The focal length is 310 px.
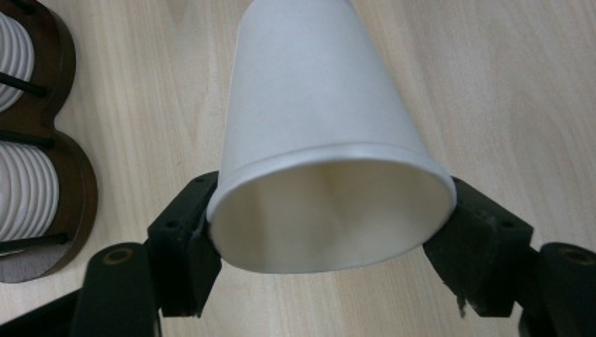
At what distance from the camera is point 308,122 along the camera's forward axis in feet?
0.187

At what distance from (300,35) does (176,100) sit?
15.7 centimetres

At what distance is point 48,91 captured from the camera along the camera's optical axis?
8.30 inches

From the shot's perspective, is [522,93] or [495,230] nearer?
[495,230]

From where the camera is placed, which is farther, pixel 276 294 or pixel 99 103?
pixel 99 103

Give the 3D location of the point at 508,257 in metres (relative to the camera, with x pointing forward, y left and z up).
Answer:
(0.062, -0.043, -0.018)

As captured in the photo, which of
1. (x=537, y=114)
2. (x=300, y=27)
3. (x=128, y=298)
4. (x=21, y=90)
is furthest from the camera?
(x=21, y=90)

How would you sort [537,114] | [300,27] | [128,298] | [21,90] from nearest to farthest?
[128,298], [300,27], [537,114], [21,90]

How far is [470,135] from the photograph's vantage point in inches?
6.90

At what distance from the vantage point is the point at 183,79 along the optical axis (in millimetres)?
207

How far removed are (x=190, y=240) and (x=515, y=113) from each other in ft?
0.617

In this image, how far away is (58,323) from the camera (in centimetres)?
5.9

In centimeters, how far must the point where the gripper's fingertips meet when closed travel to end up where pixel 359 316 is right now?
10.2

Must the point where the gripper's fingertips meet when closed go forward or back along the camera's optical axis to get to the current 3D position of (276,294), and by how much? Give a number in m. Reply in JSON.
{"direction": "forward", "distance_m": 0.069}

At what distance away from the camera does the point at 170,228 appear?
0.213 ft

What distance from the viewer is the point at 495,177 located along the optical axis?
0.171 metres

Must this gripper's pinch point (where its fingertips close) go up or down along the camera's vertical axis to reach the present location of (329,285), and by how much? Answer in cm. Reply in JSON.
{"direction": "down", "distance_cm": 6.1}

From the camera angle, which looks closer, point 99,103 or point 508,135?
point 508,135

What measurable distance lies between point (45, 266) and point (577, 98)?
1.104ft

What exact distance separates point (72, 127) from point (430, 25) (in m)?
0.253

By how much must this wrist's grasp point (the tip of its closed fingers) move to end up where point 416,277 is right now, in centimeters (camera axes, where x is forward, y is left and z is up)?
(5.8, -5.8, -5.4)

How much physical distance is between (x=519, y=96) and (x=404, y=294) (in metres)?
0.131

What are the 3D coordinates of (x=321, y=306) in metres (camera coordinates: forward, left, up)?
(0.178, -0.014, -0.081)

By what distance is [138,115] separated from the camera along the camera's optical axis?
21.0 cm

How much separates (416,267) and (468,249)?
11.3cm

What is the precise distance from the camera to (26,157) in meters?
0.187

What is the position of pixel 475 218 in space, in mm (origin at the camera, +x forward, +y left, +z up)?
(66, -39, -11)
